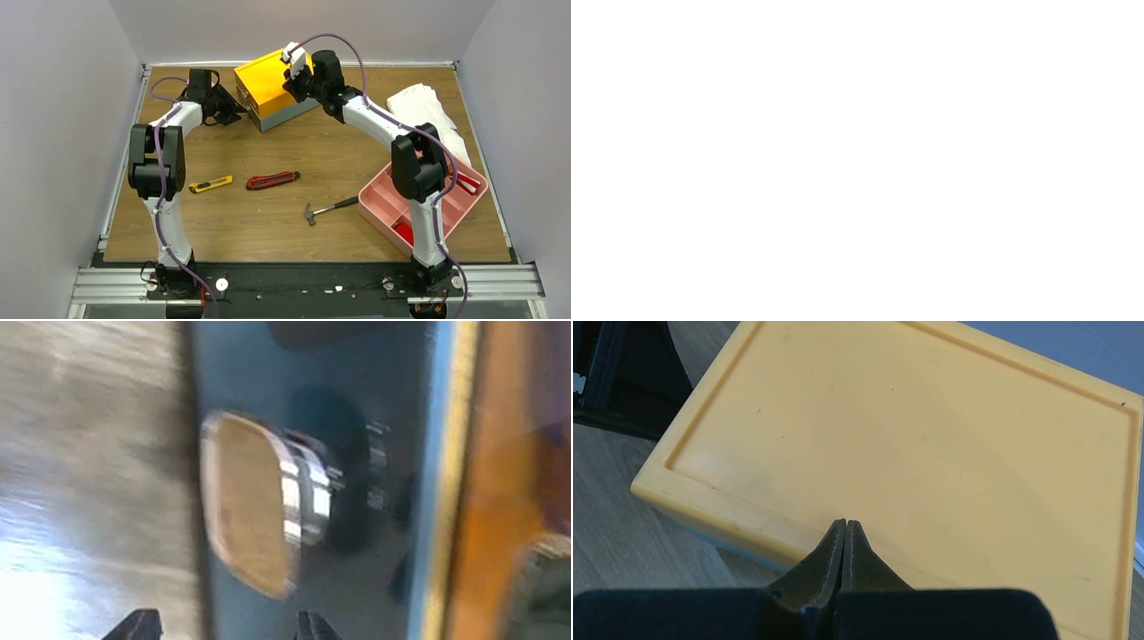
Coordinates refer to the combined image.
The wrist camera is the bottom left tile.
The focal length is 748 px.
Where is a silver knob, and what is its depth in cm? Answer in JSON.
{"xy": [253, 502], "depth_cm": 14.6}
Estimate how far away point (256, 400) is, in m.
0.160
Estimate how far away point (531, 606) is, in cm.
11.3
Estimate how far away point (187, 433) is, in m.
0.189
